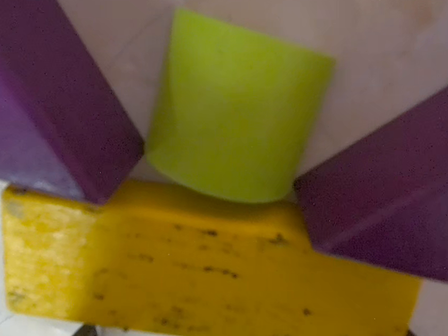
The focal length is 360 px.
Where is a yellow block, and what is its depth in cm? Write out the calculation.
Pixel: (169, 260)
Edges: (4, 235), (417, 297)
Size in the image = √((417 - 4)² + (297 - 235)²) = 418 px
Real size ≈ 8.9 cm
Distance = focal length × real size / size in the image = 360 × 8.9 / 418 = 7.7 cm
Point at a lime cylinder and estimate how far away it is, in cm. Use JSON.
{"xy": [251, 120], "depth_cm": 6.6}
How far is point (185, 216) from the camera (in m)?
0.074
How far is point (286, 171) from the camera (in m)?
0.075
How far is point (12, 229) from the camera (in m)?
0.075
